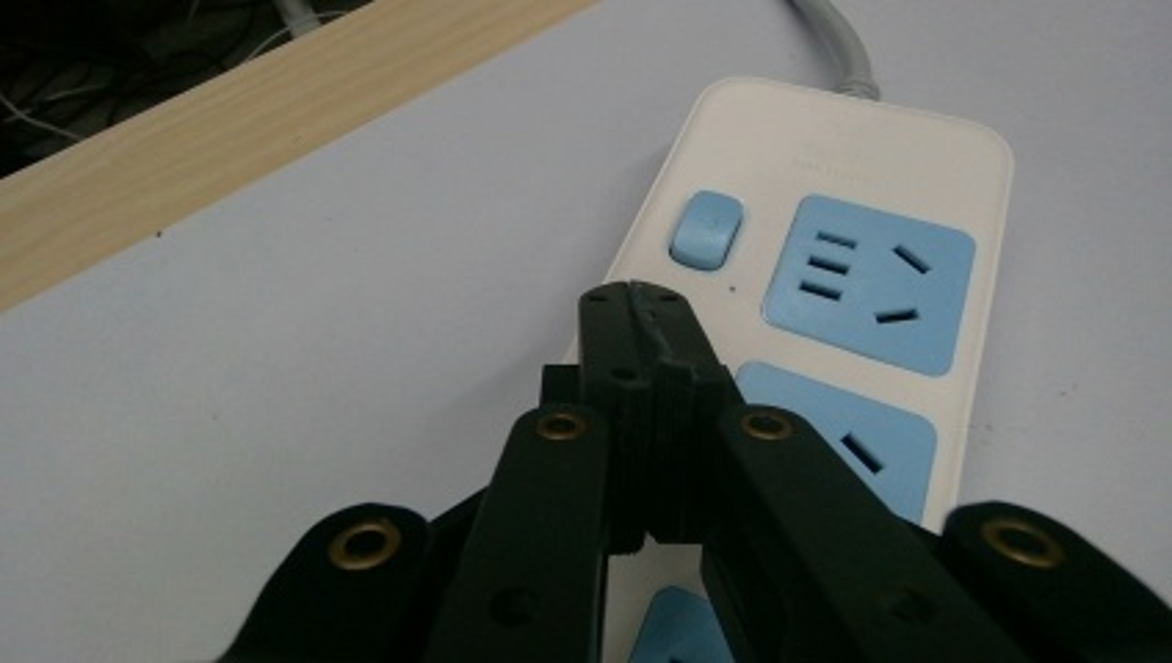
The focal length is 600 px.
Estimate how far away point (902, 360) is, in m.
0.109
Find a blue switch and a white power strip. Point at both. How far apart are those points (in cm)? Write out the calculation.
Blue switch: at (714, 214), depth ≈ 12.7 cm
White power strip: at (819, 227), depth ≈ 12.5 cm
Difference in the image plane ≈ 2.2 cm
Depth difference = 12.7 − 12.5 = 0.2 cm
Straight-line distance = √(difference in the image plane² + depth difference²) = √(2.2² + 0.2²) = 2.2 cm
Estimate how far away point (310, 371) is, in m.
0.154
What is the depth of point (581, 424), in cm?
7.3
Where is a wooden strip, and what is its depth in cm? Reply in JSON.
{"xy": [136, 178], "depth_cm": 22.9}
